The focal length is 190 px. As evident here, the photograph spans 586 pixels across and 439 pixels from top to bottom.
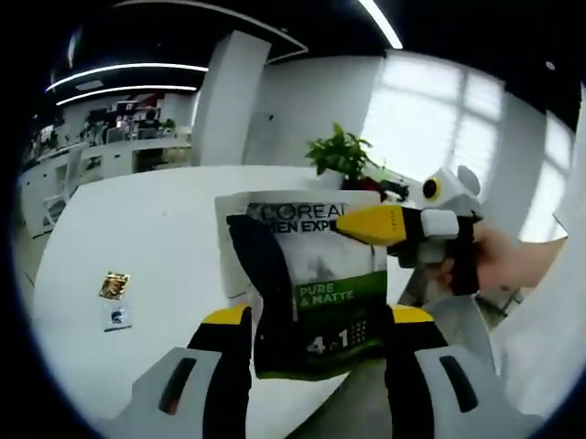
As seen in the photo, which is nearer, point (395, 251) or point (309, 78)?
point (395, 251)

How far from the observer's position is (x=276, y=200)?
0.412 ft

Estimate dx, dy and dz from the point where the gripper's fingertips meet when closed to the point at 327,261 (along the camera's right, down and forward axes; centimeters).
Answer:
(1.2, -2.7, 0.0)

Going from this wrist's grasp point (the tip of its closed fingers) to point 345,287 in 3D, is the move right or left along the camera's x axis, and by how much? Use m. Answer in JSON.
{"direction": "right", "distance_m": 0.025}

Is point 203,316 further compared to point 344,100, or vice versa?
point 344,100

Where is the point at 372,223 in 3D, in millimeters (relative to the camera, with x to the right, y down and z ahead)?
(41, -1, 128)

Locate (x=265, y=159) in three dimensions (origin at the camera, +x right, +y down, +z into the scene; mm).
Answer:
(-810, -1156, 3198)

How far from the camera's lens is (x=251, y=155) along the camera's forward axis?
3353 mm

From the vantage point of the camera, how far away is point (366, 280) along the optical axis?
128mm

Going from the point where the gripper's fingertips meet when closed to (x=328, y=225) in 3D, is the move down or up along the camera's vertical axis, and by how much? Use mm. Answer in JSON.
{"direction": "up", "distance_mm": 50}

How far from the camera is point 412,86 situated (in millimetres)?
1711

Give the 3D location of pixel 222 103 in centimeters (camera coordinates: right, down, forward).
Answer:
(-124.2, -167.6, 207.0)

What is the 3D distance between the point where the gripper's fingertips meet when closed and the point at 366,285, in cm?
4.1

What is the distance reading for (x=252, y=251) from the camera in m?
0.115

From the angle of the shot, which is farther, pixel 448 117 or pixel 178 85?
pixel 178 85

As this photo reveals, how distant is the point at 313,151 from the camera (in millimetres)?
1036

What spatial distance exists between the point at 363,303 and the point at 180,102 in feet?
20.064

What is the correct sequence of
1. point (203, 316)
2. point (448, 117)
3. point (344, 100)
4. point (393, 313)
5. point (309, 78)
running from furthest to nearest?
1. point (309, 78)
2. point (344, 100)
3. point (448, 117)
4. point (203, 316)
5. point (393, 313)

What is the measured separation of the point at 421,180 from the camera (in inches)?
76.93

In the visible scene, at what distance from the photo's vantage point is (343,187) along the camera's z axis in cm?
111.4

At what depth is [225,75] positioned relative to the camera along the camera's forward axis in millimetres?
1832

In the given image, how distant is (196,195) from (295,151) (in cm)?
246.3

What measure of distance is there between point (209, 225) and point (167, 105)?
220.66 inches

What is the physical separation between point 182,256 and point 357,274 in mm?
368

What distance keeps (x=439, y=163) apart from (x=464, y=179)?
7.122 ft

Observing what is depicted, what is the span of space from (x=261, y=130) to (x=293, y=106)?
2.505 ft

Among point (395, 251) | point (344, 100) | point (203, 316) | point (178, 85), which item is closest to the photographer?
point (395, 251)
